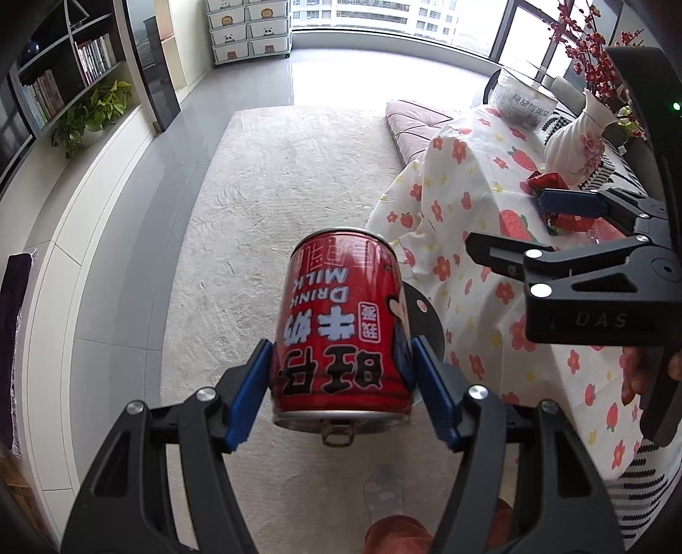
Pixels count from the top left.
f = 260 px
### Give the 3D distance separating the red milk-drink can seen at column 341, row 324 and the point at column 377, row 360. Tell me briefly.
1.8 centimeters

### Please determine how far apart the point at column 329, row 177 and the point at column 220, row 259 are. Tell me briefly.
Around 47.3 centimeters, point to point.

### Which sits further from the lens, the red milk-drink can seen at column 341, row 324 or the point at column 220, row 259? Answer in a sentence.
The point at column 220, row 259 is more distant.

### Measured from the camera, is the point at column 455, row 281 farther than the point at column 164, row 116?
No.

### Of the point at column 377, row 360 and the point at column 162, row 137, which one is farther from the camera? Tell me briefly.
Probably the point at column 162, row 137.

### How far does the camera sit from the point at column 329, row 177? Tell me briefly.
Depth: 89.5 centimeters.

